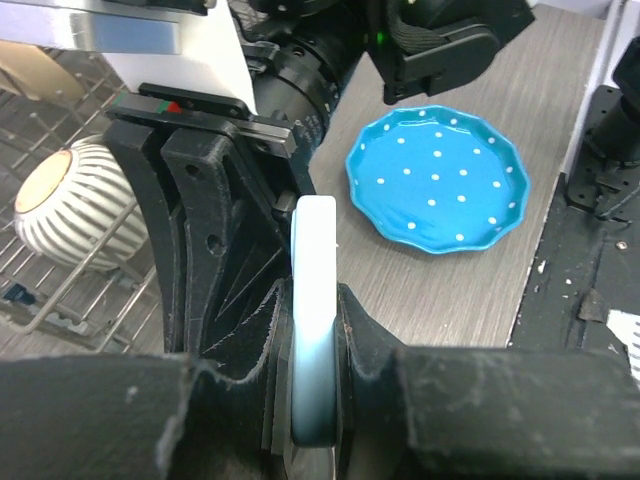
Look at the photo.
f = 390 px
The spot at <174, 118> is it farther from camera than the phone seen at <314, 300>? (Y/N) Y
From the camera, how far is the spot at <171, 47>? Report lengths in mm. 118 millimetres
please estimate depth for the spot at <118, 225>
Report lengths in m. 0.24 metres
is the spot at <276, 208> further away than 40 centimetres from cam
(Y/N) N
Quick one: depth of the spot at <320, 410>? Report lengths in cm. 10 centimetres
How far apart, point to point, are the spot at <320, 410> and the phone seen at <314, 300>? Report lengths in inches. 1 inch
